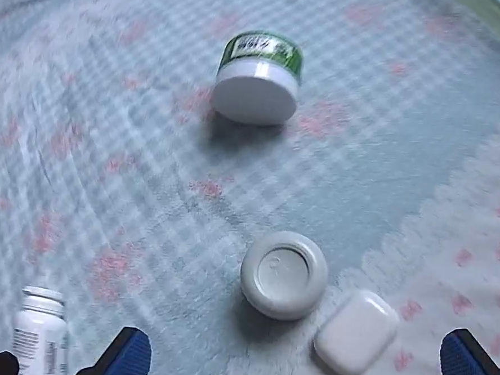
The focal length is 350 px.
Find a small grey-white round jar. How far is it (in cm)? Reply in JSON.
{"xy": [284, 275], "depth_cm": 20.9}
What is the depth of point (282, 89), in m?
0.242
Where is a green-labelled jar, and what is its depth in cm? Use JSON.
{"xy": [259, 78], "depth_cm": 23.3}
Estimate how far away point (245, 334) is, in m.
0.242
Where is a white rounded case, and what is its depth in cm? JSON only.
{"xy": [356, 340], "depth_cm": 22.2}
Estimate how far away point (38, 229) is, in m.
0.268
